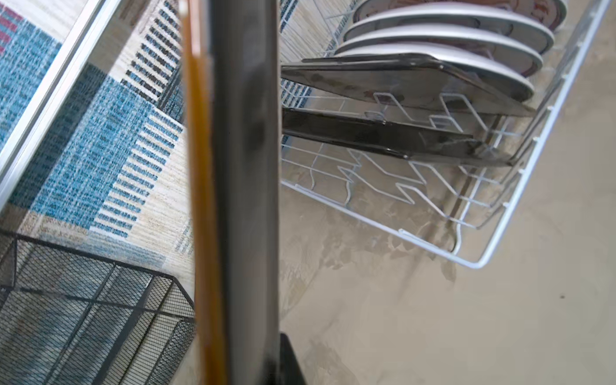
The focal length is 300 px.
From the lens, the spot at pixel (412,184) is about 42 centimetres away.
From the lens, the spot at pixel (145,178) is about 46 centimetres away.
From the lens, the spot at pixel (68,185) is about 38 centimetres away.
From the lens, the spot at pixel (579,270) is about 30 centimetres away.
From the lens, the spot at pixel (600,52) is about 36 centimetres away.
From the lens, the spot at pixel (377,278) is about 39 centimetres away.
